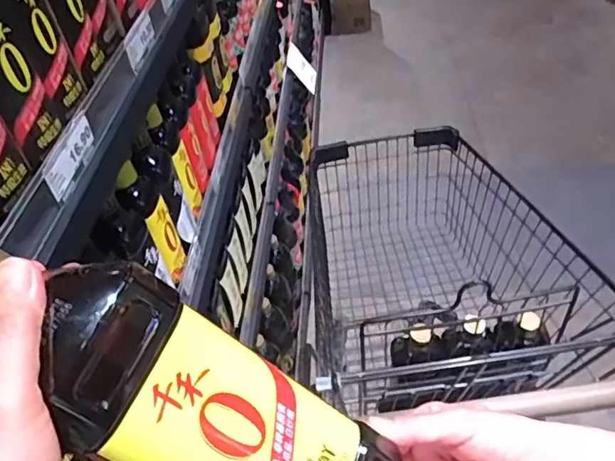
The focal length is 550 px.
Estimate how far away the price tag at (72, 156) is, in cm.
46.9
